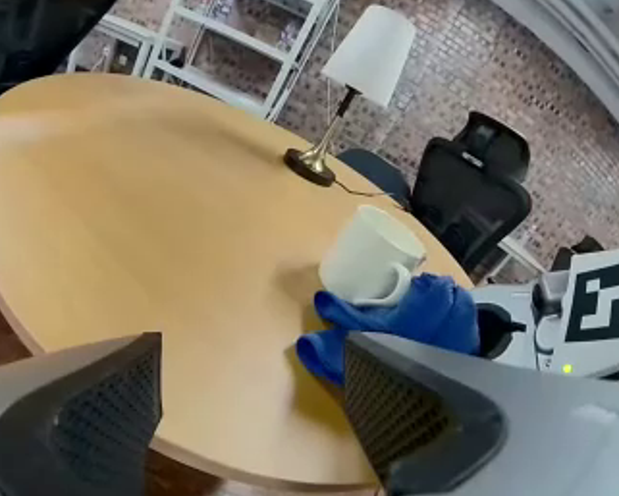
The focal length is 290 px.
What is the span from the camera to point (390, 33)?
1.512 feet

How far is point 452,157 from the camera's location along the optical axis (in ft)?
3.65

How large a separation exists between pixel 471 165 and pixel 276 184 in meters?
0.89

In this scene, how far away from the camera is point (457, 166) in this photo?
1099mm

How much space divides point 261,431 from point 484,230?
1122 millimetres

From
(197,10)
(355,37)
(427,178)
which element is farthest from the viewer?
(197,10)

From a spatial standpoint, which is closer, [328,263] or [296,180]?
[328,263]

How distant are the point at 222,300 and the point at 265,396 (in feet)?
0.27

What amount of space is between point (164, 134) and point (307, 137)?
2.14 meters

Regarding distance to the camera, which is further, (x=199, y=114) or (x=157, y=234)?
(x=199, y=114)

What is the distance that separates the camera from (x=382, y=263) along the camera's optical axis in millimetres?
277

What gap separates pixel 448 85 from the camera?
212.0cm

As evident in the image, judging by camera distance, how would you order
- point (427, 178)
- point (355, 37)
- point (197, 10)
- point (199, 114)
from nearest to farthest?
point (355, 37) < point (199, 114) < point (427, 178) < point (197, 10)

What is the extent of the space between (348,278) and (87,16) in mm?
845

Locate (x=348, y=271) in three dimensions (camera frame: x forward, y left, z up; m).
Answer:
(0.297, -0.038, -0.023)

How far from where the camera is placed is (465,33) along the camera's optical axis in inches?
74.89

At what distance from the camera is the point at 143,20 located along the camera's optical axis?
189.5cm

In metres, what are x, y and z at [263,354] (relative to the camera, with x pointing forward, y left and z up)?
(0.211, 0.032, -0.078)

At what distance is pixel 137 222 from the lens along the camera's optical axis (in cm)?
23.2

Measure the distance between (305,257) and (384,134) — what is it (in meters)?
2.31

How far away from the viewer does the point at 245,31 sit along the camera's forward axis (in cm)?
197.9

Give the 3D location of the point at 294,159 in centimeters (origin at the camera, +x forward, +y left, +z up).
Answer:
(60.3, 3.0, 18.9)

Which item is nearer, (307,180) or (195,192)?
(195,192)
